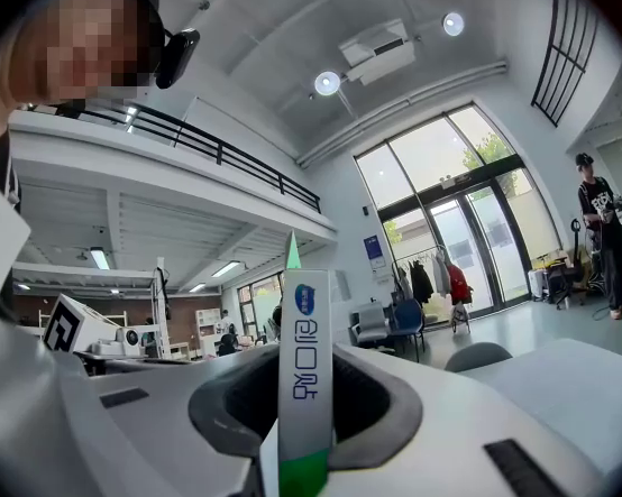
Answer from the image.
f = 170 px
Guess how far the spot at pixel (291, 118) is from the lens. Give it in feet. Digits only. 12.8
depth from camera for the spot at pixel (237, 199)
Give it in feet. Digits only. 6.5
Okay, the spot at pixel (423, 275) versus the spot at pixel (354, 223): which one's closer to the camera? spot at pixel (423, 275)
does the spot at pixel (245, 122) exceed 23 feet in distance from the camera No.
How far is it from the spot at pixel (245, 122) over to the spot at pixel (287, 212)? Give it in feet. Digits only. 8.2
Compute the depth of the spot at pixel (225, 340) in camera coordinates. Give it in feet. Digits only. 6.1
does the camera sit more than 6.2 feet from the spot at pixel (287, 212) Yes.
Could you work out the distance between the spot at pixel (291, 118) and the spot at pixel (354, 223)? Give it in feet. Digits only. 10.7
